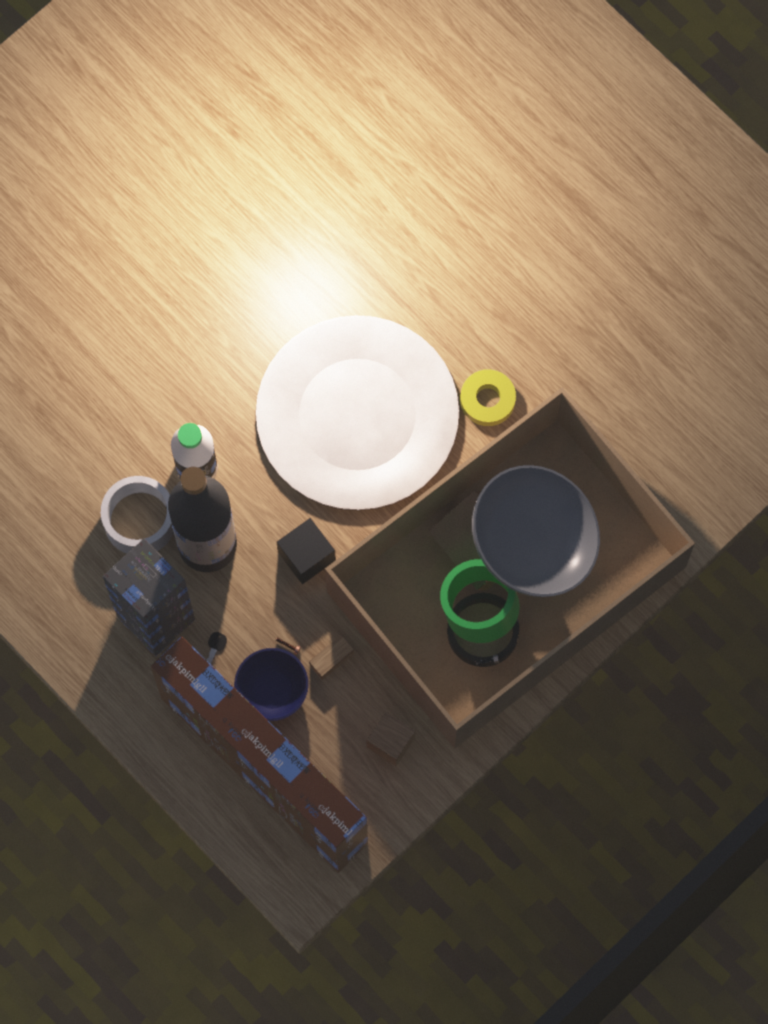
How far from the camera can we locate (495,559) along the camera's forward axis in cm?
387.0

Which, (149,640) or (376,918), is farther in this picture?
(376,918)

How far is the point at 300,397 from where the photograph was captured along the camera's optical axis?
4043 mm

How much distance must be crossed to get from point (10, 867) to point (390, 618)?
3.177 feet

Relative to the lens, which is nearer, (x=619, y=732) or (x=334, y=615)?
(x=334, y=615)

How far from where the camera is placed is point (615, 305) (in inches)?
160.66

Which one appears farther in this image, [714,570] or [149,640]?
[714,570]

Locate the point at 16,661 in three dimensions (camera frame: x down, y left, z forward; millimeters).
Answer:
(227, 558, 4730)

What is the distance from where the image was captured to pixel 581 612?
396.7 centimetres

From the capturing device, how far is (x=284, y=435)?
13.198ft

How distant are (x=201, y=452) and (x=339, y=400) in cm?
23.0

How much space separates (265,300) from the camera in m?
4.08

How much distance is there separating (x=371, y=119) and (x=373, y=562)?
61.1 cm

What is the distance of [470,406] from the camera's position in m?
4.02

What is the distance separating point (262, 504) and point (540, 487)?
0.37 m

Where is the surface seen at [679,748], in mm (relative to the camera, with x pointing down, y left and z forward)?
(356, -445, 4692)

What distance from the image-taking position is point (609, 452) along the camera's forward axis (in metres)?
3.92

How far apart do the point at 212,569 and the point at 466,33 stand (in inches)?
32.13

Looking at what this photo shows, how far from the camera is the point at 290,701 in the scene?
3.93 m

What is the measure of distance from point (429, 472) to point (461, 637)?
237 millimetres

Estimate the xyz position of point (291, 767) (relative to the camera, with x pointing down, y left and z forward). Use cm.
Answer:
(30.5, 11.1, 372.4)
